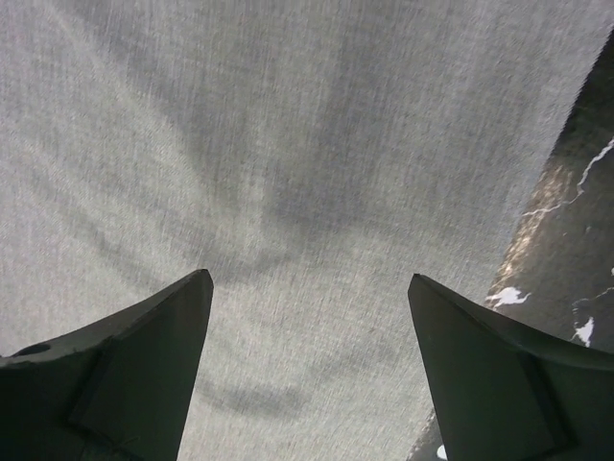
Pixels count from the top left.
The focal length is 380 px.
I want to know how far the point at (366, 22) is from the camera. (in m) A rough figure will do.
0.14 m
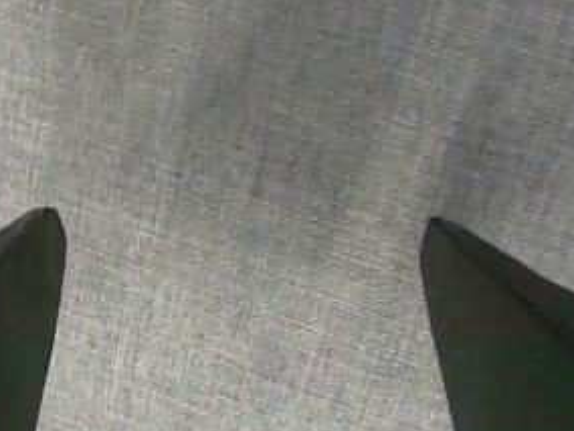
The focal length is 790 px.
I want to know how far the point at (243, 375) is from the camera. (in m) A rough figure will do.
0.18 m
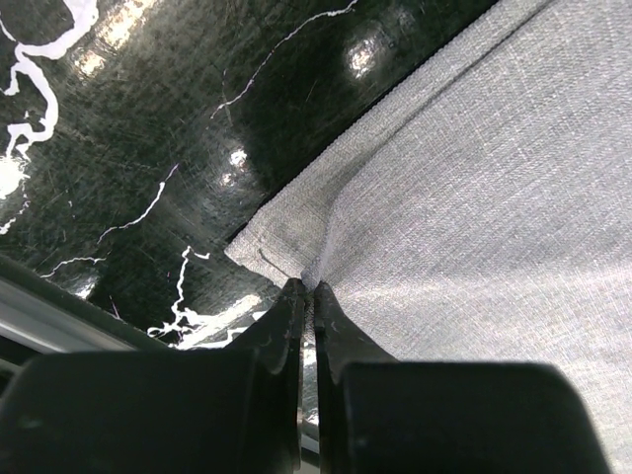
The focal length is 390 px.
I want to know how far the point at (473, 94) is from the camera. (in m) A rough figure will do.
0.13 m
